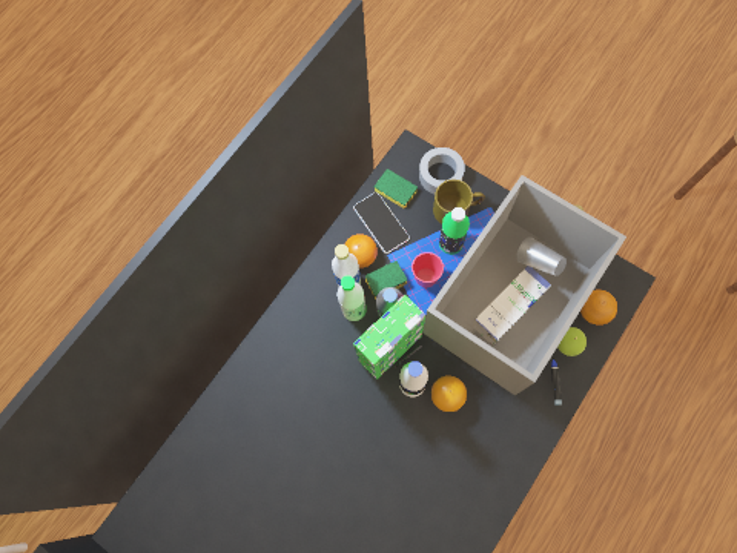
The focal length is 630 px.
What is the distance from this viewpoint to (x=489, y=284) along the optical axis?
5.107 feet

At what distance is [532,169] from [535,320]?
1002mm

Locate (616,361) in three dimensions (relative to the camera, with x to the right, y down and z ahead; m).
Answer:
(0.840, 0.288, 2.140)

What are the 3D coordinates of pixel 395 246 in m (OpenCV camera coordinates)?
(0.068, -0.076, 1.591)

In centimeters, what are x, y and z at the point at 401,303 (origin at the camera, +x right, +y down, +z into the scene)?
(7.0, 5.6, 132.8)

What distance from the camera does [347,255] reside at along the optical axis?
1362 mm

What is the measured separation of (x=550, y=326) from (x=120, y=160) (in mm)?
1777

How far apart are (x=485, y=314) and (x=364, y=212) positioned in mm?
409

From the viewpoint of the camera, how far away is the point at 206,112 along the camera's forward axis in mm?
2494

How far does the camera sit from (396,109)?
2463 millimetres

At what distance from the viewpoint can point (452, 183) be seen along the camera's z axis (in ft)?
5.14

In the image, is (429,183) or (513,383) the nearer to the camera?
(513,383)

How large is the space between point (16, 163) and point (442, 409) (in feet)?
6.58

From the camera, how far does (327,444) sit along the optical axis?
146.2 centimetres

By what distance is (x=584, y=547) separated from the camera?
1975 mm

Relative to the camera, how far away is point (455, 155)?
5.299 feet

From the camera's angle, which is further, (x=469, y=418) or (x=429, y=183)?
(x=429, y=183)

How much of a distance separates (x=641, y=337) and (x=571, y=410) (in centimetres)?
84.4

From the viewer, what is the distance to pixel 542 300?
1540 mm

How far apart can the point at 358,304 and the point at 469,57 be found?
151.3cm
